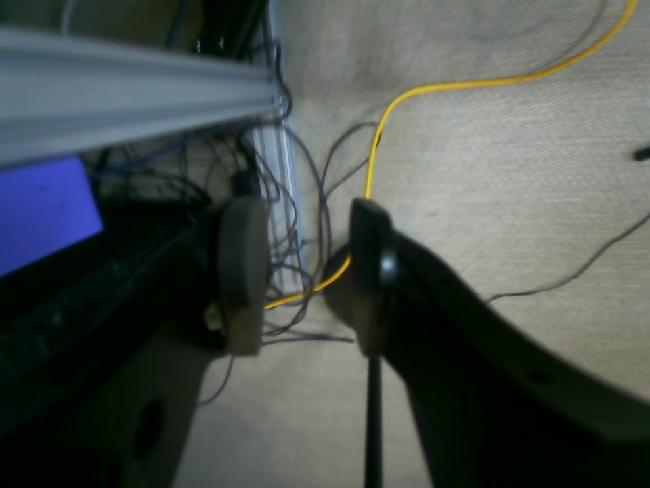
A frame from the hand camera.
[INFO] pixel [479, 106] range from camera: 66.3 centimetres
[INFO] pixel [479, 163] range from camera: 69.8 centimetres
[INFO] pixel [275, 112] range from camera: 68.4 centimetres
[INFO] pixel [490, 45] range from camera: 62.6 centimetres
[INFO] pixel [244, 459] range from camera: 112.3 centimetres
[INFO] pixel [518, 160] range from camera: 68.6 centimetres
